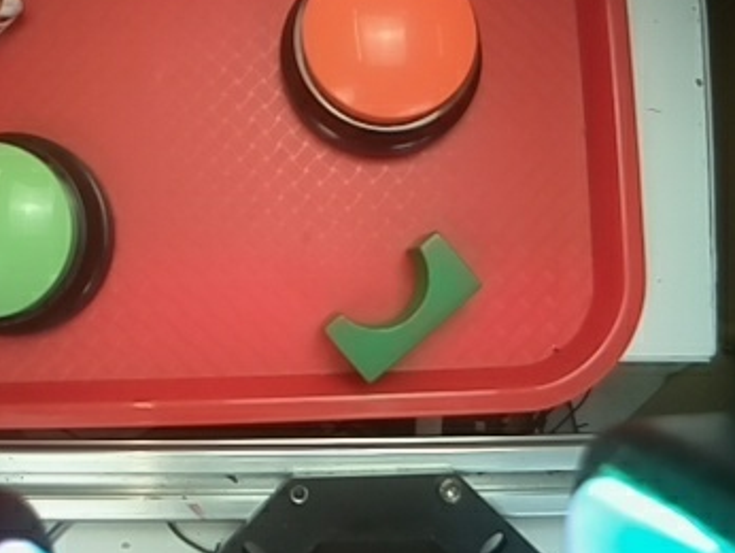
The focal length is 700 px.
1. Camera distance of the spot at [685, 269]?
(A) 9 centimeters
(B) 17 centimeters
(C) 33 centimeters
C
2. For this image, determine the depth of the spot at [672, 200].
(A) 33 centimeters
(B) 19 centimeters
A
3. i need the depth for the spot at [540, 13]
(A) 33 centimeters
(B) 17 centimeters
A
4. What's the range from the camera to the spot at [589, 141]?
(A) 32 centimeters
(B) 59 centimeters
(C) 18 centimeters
A
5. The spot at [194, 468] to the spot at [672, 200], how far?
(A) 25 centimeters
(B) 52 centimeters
A
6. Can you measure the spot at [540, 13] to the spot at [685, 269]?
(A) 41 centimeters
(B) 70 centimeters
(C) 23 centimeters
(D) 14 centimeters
D
